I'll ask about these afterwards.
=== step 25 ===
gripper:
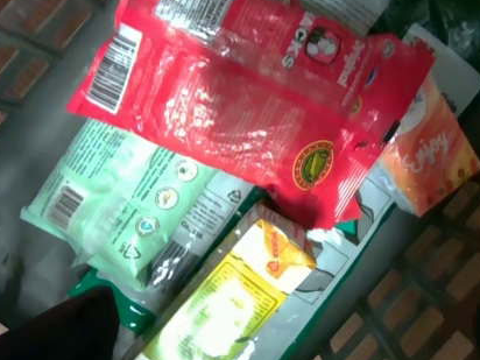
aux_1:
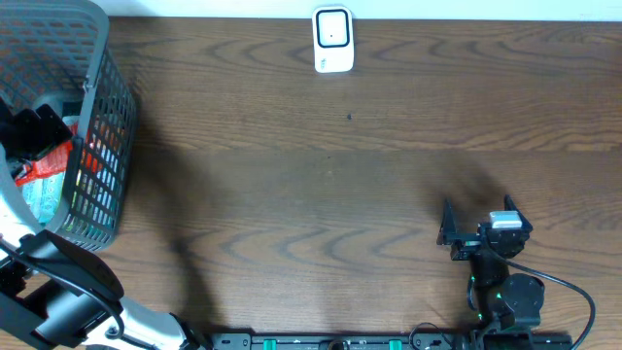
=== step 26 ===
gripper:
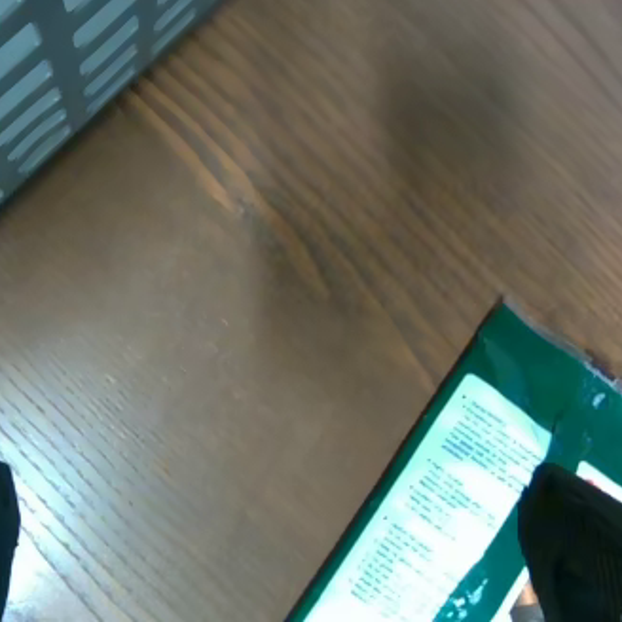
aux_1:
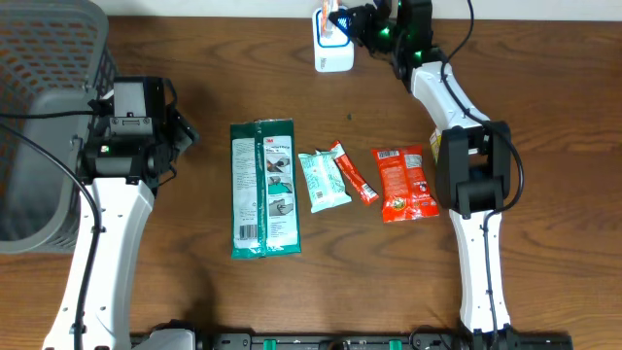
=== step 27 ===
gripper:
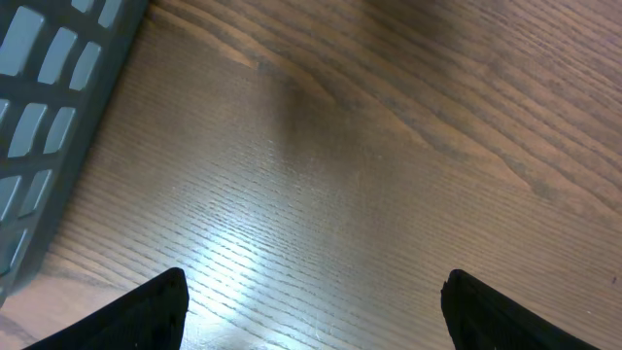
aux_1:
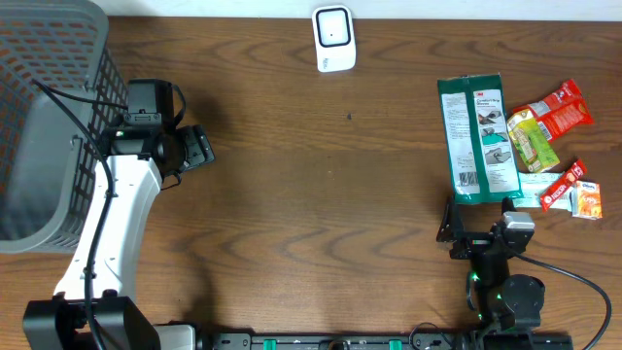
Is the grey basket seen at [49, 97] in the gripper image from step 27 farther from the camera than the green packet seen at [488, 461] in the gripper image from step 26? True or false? false
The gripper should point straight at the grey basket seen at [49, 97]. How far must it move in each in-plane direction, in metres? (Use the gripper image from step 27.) 0.123 meters to the left, then 0.041 meters up
